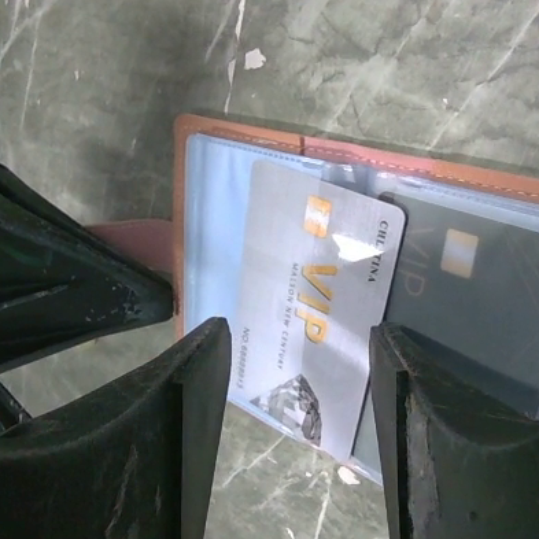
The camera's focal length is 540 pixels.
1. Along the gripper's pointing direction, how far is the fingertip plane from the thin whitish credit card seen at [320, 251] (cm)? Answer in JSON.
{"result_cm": 2.4}
